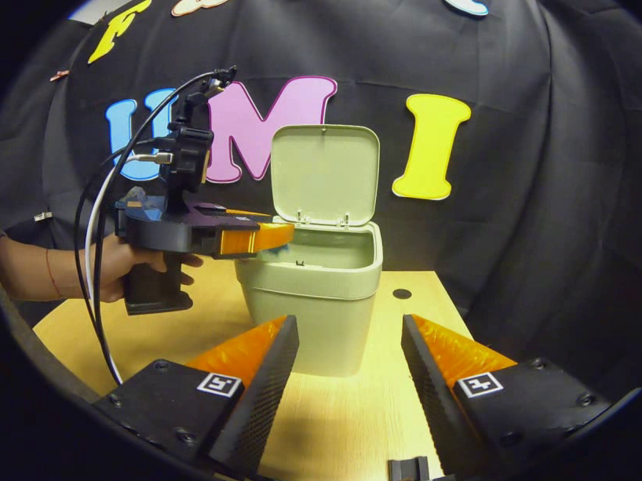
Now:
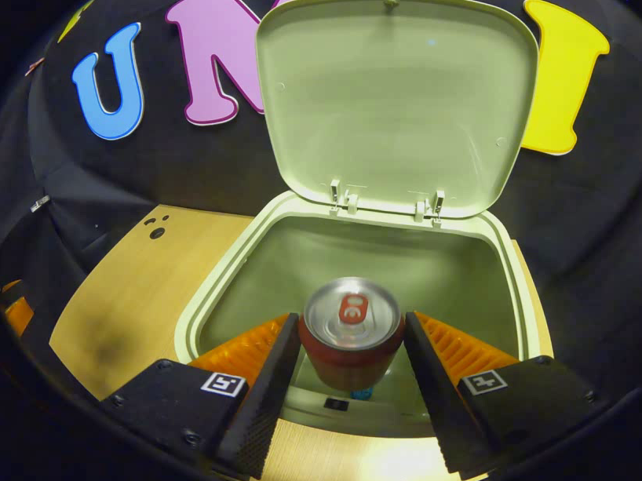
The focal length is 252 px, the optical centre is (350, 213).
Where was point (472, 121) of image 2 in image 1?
[357, 179]
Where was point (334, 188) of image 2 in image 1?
[299, 213]
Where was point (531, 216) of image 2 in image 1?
[441, 249]
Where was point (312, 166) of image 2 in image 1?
[289, 203]
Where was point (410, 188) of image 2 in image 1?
[334, 213]
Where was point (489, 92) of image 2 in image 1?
[362, 167]
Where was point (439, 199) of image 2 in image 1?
[347, 216]
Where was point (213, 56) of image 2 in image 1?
[230, 137]
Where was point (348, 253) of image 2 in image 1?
[305, 256]
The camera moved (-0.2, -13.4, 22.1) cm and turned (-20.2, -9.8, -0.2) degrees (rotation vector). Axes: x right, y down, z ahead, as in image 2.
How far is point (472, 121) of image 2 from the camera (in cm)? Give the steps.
In image 1: (357, 179)
Lens distortion: too large to triangulate
Depth: about 14.4 cm
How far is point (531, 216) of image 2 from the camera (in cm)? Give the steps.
In image 1: (441, 249)
Lens distortion: too large to triangulate
Depth: about 41.9 cm
